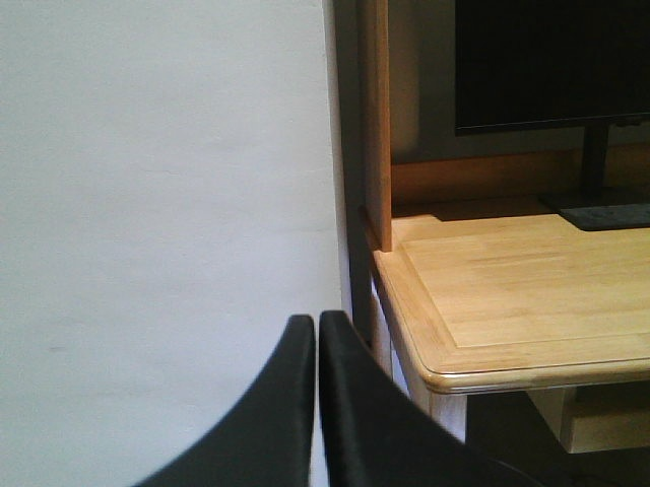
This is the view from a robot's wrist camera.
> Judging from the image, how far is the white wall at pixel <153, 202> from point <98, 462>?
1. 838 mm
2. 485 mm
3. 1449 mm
2. 485 mm
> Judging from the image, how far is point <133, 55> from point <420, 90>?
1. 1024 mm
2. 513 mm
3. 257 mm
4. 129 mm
2. 513 mm
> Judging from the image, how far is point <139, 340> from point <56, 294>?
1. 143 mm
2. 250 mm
1. 143 mm
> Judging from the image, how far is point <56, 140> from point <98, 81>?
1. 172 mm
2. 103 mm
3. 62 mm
2. 103 mm
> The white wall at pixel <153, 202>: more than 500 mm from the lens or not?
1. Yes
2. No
1. Yes
